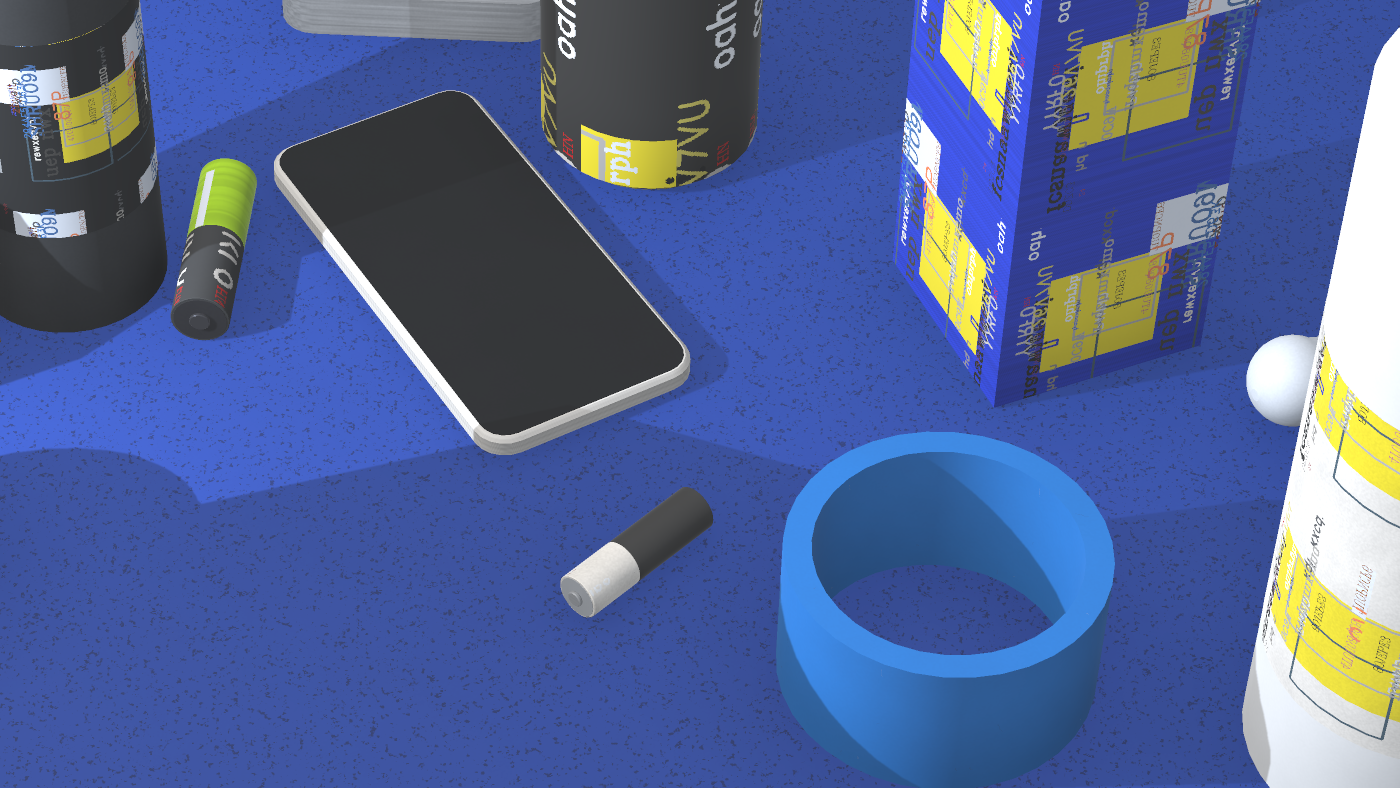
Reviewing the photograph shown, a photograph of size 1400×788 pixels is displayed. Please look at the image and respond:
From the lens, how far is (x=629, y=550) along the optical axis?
1.040m

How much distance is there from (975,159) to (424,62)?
233 mm

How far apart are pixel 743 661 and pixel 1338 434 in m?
0.204

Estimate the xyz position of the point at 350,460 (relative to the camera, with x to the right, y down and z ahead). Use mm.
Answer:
(-105, 20, 1081)

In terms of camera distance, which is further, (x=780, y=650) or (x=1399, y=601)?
(x=780, y=650)

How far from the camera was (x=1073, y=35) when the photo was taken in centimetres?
100.4

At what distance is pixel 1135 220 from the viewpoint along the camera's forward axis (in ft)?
3.510

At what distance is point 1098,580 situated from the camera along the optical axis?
990mm

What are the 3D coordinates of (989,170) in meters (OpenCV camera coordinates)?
(0.085, -0.065, 1.056)

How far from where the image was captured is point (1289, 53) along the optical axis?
1.227 metres

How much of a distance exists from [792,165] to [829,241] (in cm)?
3.8

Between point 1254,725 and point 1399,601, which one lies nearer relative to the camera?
point 1399,601

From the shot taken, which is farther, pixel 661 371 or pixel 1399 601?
pixel 661 371

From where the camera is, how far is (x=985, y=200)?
1064 mm

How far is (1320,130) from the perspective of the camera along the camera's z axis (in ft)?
3.934

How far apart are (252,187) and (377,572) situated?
16.1 cm

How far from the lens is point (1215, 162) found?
106.7cm
